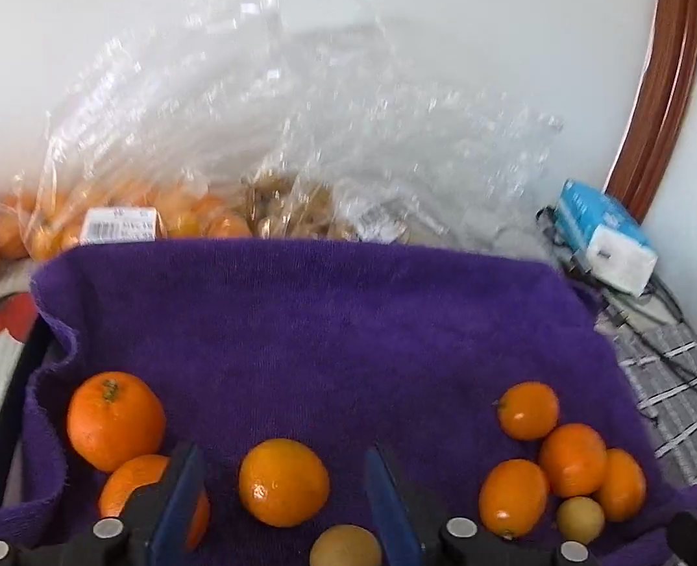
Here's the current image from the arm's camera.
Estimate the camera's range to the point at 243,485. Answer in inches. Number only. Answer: 5.1
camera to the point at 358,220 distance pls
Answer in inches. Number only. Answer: 10.6
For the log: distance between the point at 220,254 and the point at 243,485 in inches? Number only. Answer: 5.1
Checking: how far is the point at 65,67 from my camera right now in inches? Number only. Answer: 9.0
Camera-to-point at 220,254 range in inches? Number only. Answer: 8.5
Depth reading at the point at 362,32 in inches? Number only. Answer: 11.6
